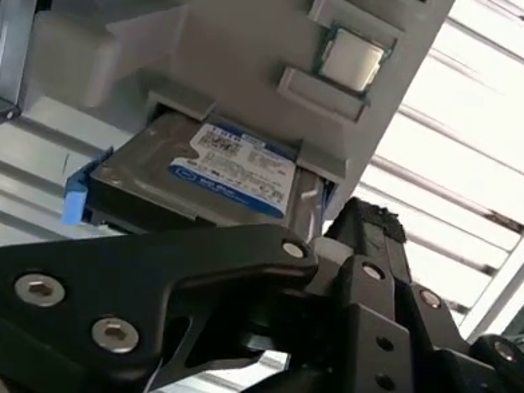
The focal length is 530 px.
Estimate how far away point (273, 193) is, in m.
0.278
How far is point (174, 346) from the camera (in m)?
0.095
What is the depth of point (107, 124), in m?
0.359
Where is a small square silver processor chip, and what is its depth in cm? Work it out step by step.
Location: (353, 60)
Opposite edges: (325, 49), (376, 73)
Size in the image = √((376 - 325)² + (73 - 49)²) = 56 px
Real size ≈ 3.4 cm
Distance from the camera = focal length · real size / size in the image = 530 · 3.4 / 56 = 32.2 cm
